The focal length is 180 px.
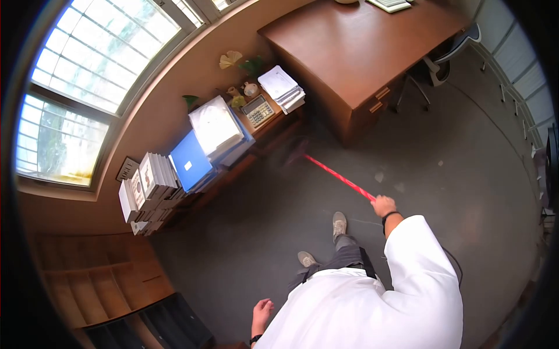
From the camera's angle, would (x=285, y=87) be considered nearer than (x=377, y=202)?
No

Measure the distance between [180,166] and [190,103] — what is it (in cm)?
41.4

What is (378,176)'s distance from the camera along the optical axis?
1352 mm

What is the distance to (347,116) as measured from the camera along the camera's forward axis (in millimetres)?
848

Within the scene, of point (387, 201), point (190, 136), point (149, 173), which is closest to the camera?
point (387, 201)

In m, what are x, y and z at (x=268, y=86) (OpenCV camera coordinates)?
(-0.114, -0.476, 0.961)

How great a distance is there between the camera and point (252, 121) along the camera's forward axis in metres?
1.07

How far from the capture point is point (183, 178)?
0.94m

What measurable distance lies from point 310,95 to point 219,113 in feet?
1.75

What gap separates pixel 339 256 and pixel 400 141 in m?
1.14

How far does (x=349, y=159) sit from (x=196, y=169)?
1142 millimetres

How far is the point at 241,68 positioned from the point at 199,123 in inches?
17.25

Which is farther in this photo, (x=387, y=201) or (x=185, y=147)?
(x=185, y=147)

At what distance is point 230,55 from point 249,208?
169.2 cm

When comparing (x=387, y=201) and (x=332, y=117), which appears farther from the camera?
(x=332, y=117)

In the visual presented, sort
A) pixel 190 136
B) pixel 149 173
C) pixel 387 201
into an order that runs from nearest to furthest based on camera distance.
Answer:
pixel 387 201 < pixel 149 173 < pixel 190 136

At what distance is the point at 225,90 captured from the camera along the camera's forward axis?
106.1 cm

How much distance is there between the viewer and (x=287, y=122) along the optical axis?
4.417ft

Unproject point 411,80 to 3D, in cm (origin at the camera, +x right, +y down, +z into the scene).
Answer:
(110.7, -78.7, 117.1)

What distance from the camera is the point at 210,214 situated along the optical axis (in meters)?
2.00

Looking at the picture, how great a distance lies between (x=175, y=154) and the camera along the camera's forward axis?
3.182 ft

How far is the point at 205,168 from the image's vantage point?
931mm

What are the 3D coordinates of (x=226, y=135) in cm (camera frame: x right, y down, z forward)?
(-32.6, -17.1, 88.6)
